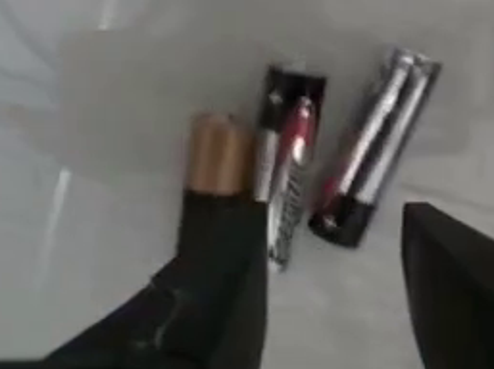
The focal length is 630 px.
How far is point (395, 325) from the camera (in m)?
0.170
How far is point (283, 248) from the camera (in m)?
0.155
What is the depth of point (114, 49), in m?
0.150
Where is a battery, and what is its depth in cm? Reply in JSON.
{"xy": [383, 123], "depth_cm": 14.8}
